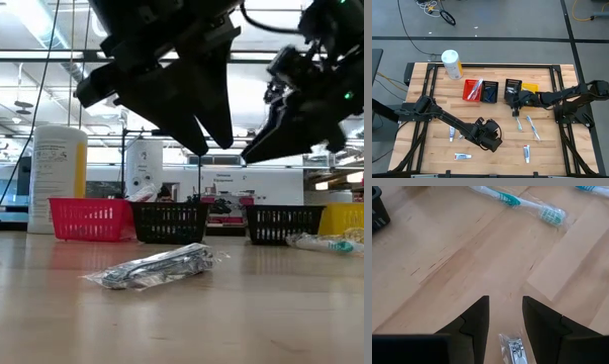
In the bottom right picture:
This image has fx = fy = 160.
**Could you work out the full three-part move from my fingertips to the wrapped nail clipper at (515, 348)? Round it.**
right: 1 centimetre, down: 8 centimetres, forward: 4 centimetres

